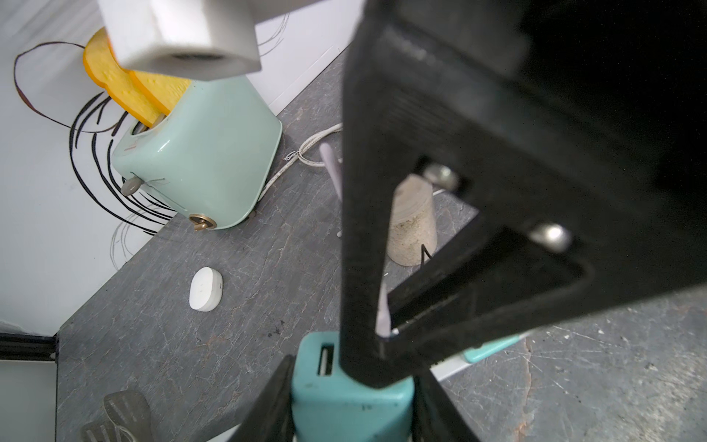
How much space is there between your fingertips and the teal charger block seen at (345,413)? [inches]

1.0 in.

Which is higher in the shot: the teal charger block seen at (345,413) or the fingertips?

The fingertips.

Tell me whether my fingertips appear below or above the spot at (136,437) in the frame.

Above.

